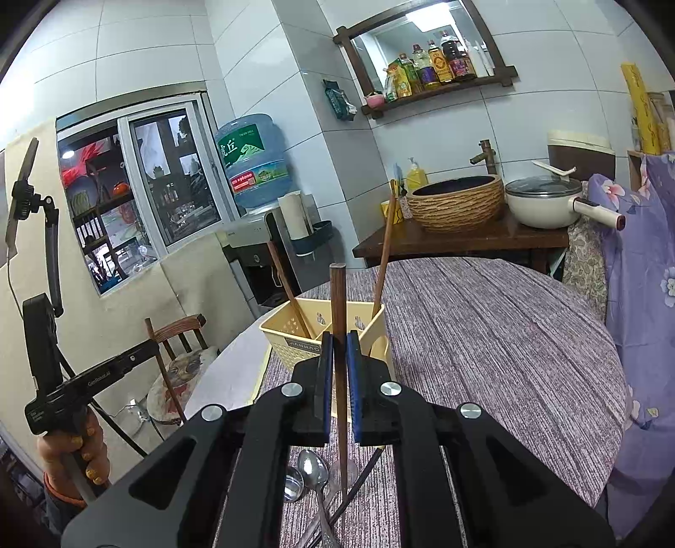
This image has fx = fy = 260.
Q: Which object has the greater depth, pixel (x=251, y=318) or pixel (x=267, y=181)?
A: pixel (x=251, y=318)
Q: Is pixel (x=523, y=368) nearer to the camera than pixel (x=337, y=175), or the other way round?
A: pixel (x=523, y=368)
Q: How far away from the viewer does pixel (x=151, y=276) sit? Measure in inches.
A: 33.3
